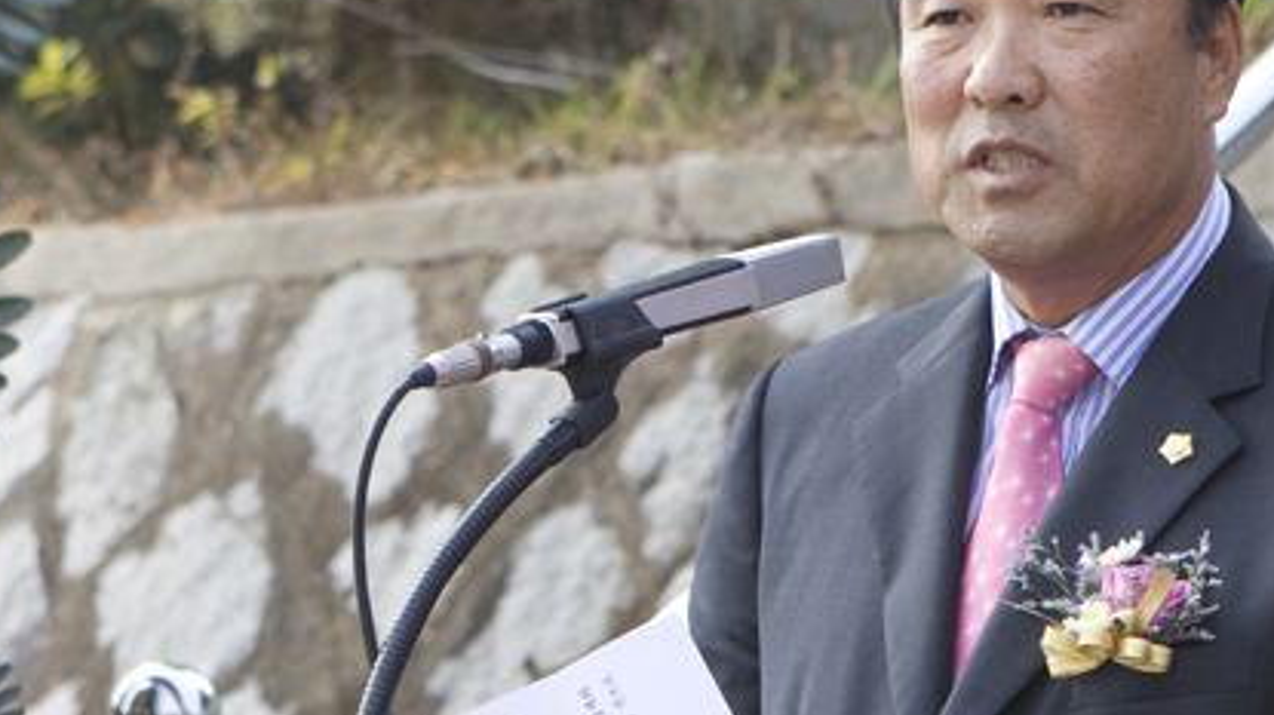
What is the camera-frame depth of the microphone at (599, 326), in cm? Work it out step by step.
Edge pixels: (413, 388), (843, 271)
Real size across the view ≈ 31.3 cm
Size in the image = √((843 - 413)² + (388 - 271)²) = 446 px
Focal length ≈ 4910 px
Depth = focal length × real size / size in the image = 4910 × 31.3 / 446 = 344.6 cm
